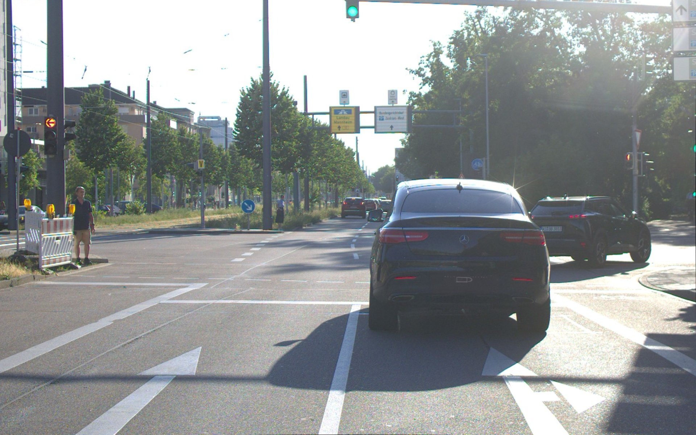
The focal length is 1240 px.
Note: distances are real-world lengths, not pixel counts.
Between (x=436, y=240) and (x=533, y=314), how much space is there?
1.69 metres

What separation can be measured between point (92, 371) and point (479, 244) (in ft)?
13.6

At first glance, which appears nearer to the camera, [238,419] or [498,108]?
[238,419]

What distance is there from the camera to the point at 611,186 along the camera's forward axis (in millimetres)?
60033

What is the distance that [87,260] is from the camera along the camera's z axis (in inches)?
1134

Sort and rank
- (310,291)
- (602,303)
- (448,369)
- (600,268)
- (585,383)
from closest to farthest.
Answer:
1. (585,383)
2. (448,369)
3. (602,303)
4. (310,291)
5. (600,268)

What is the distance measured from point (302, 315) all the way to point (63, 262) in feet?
33.0

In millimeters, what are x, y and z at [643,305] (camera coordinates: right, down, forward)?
(4293, 1323, 17918)

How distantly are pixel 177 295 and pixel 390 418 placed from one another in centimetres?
1104

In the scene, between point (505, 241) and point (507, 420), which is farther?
point (505, 241)

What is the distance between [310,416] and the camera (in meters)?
8.71

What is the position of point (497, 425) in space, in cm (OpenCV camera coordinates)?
(102, 142, 837)

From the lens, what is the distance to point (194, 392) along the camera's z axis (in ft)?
31.5

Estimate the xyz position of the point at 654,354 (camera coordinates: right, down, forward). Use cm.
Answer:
(302, 138, 1214)

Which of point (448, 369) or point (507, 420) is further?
point (448, 369)

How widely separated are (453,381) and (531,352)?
223cm

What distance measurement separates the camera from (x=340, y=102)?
253 ft

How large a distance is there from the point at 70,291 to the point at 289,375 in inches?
405

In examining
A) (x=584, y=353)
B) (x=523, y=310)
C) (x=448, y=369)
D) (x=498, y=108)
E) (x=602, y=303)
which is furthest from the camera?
(x=498, y=108)

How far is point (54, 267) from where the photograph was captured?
24.1 m

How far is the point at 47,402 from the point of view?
9160 mm

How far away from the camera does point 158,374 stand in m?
10.7

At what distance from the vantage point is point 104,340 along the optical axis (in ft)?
43.3
